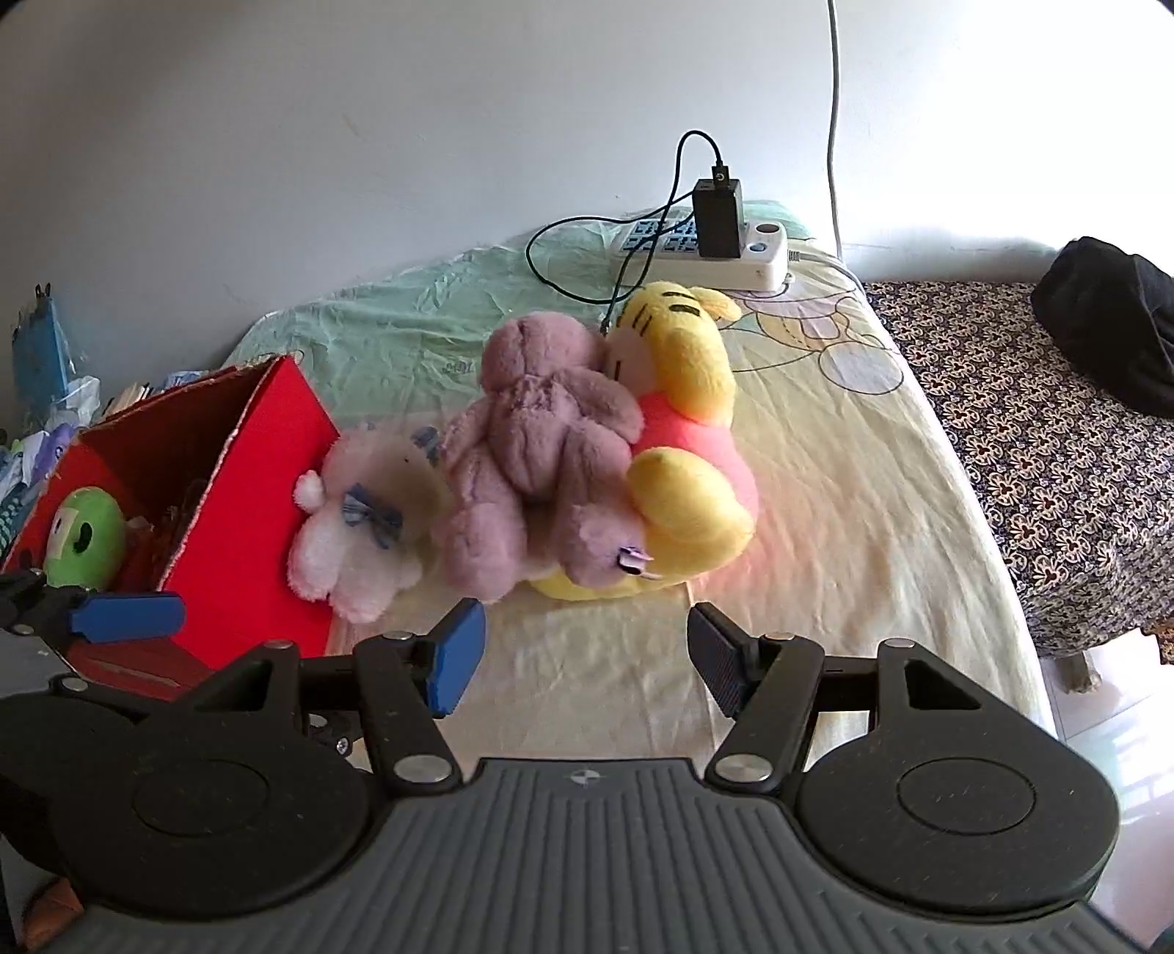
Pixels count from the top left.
How broad is the mauve plush bear seen at [536, 461] in cm?
=> approx. 9.1 centimeters
The mauve plush bear seen at [536, 461] — real length in cm?
=> approx. 12.9 centimeters
Depth-wise, the white power strip or the red cardboard box: which comes first?
=> the red cardboard box
Which is further off, the blue bow seen at [356, 501] or the mauve plush bear seen at [536, 461]?
=> the blue bow
